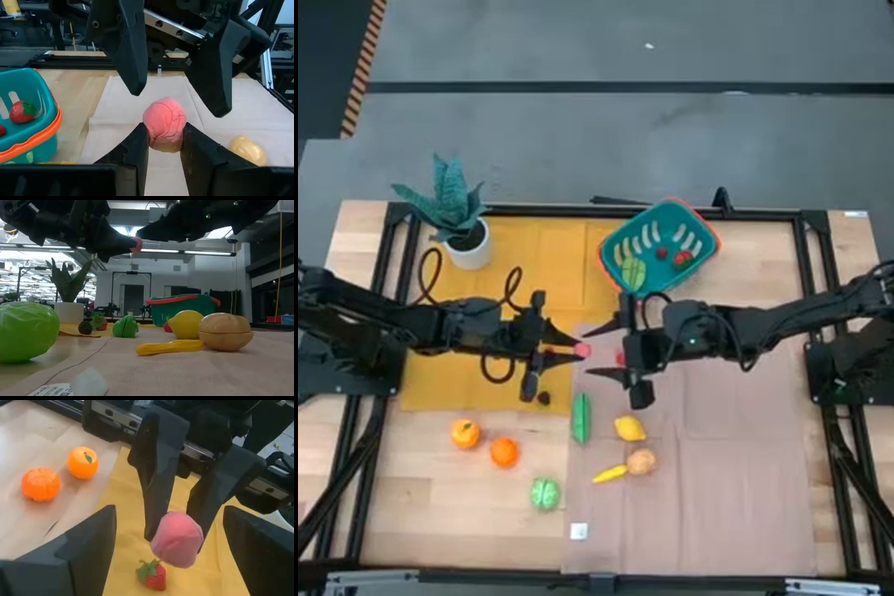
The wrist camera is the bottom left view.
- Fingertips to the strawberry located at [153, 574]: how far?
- 19.2 centimetres from the fingertips.
